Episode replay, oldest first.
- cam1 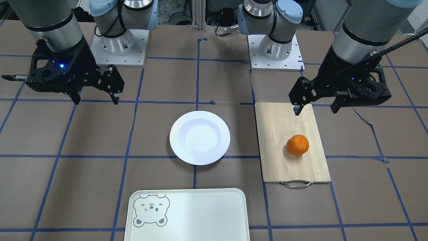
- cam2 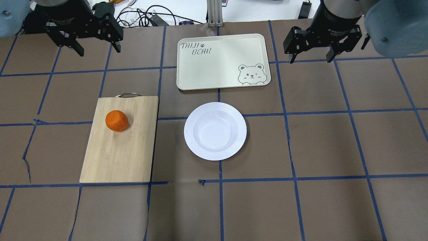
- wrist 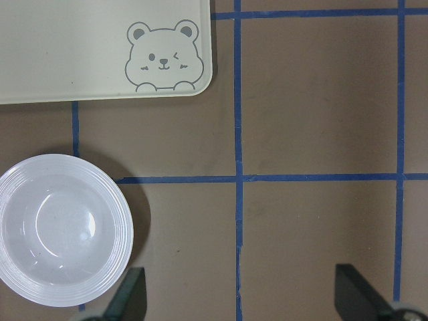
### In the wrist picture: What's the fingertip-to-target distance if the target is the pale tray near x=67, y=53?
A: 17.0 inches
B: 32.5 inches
A

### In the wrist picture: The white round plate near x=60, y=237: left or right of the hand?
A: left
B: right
A

